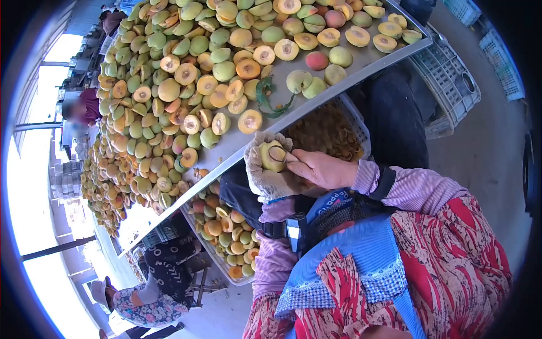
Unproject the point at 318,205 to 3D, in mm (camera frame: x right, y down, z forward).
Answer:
(102, 71, 380)

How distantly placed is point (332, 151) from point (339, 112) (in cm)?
15.6

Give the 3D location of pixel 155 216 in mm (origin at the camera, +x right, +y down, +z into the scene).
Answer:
(-490, 177, 588)

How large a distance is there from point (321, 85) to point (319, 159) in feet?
0.620

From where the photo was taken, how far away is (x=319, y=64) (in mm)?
354

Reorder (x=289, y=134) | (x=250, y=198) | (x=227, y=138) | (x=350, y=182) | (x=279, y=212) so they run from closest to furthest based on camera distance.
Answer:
(x=350, y=182), (x=279, y=212), (x=250, y=198), (x=227, y=138), (x=289, y=134)

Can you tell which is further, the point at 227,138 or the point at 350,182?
the point at 227,138

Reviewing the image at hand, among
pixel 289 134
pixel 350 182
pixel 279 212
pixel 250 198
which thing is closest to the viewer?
pixel 350 182

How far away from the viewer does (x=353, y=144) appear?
1.942 ft

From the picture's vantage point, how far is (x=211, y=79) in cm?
40.4

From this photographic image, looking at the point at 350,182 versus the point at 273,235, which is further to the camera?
the point at 273,235

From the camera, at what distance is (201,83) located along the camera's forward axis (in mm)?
399

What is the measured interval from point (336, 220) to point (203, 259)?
43.38 inches

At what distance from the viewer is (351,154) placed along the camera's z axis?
23.74 inches

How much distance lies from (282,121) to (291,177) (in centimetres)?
11.8

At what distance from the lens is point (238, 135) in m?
0.454

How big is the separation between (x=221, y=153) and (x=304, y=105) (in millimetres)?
263

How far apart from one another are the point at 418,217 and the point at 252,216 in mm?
339

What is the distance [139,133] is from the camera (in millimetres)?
444

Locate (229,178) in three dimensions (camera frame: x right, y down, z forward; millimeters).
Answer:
(-107, 10, 423)

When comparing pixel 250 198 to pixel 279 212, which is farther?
pixel 250 198

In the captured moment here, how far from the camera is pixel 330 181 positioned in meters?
0.266

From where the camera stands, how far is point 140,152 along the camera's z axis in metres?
0.475
